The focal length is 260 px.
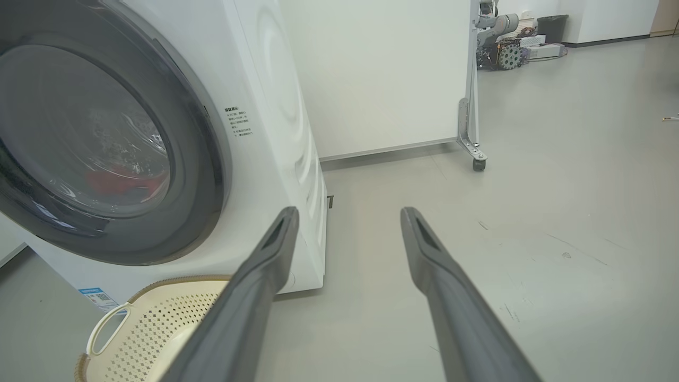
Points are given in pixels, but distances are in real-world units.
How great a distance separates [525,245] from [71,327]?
1.207 metres

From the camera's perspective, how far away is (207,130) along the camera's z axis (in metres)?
0.352

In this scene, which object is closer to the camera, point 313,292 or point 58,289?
point 313,292

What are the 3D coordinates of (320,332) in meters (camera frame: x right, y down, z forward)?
(-0.040, 0.260, 0.542)

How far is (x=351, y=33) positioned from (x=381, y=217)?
56.3 centimetres

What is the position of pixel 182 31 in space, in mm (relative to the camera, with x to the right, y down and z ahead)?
(-193, -219, 309)

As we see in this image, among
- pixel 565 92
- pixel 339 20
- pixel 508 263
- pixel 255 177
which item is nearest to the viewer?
pixel 255 177

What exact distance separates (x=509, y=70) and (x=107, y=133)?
246.2cm

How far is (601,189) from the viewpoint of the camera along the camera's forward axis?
2.399 feet

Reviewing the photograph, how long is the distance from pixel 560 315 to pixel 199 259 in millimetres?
721

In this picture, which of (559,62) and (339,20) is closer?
(339,20)

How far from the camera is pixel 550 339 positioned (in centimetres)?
44.8

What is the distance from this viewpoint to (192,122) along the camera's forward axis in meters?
0.337

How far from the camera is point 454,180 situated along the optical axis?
35.66 inches

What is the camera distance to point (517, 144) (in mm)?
1031

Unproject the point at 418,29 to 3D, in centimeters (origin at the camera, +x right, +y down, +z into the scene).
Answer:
(23.8, -54.1, 77.1)

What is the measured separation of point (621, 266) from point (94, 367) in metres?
1.049

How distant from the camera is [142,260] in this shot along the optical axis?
46.7 centimetres

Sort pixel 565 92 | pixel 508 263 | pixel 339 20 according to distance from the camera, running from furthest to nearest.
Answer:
1. pixel 565 92
2. pixel 339 20
3. pixel 508 263

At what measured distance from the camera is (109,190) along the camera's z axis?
489 mm

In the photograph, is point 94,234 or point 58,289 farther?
point 58,289

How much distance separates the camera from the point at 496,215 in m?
0.731

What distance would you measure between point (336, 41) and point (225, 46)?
22.52 inches
